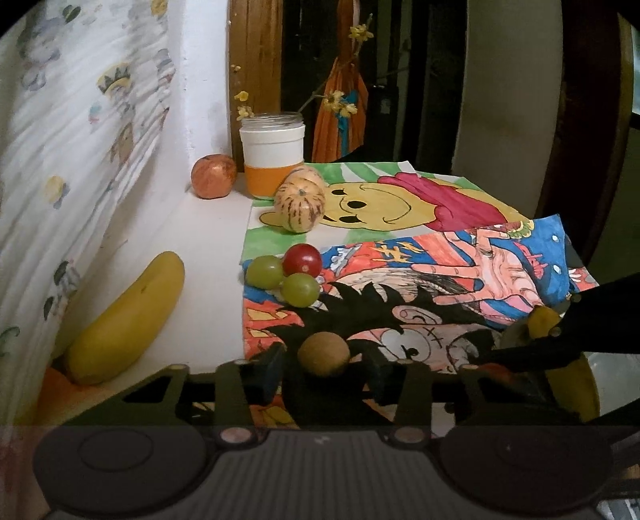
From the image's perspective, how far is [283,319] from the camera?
7.68 inches

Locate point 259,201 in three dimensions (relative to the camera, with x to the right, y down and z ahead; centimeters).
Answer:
(-8.1, -9.7, 36.6)

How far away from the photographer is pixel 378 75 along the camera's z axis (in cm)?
185.4

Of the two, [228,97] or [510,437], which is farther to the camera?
[228,97]

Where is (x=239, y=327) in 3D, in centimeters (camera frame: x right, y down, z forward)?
(-5.5, 3.3, 18.7)

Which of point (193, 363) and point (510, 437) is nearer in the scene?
point (510, 437)

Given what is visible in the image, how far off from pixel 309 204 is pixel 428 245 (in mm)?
117

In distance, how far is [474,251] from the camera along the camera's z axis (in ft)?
0.851

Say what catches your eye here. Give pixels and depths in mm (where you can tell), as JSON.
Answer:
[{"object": "patterned cloth", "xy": [80, 139]}, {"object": "small round brown fruit", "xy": [324, 354], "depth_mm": 148}, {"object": "banana", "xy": [127, 320], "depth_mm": 149}, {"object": "reddish apple", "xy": [213, 176], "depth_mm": 344}]

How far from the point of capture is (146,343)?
0.160 m

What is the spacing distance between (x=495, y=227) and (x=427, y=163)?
6.635 feet

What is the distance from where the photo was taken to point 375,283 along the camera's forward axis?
23.4cm

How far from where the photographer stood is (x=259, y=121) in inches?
12.72

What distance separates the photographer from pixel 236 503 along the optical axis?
37mm

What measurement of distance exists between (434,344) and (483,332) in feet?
0.148

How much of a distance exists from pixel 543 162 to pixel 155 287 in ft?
3.793

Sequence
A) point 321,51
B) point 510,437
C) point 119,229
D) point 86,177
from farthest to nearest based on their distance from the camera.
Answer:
point 321,51 → point 119,229 → point 86,177 → point 510,437

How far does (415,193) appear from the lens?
398 millimetres
